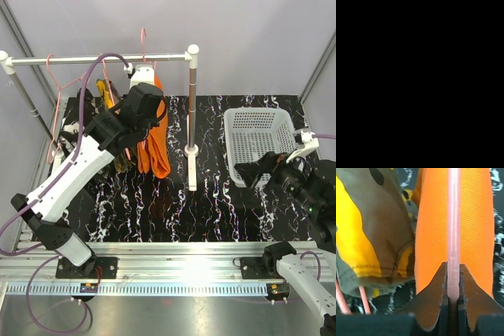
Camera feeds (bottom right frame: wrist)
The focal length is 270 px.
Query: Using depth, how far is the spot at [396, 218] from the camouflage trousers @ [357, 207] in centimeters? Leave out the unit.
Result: 7.4
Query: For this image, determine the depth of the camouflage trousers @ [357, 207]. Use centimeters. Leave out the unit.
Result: 28.3
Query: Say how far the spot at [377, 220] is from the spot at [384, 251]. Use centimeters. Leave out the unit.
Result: 3.6
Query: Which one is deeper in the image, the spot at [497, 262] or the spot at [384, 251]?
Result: spot at [497, 262]
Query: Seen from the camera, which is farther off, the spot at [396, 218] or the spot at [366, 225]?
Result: spot at [396, 218]
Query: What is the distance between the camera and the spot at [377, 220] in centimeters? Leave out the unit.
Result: 30.2
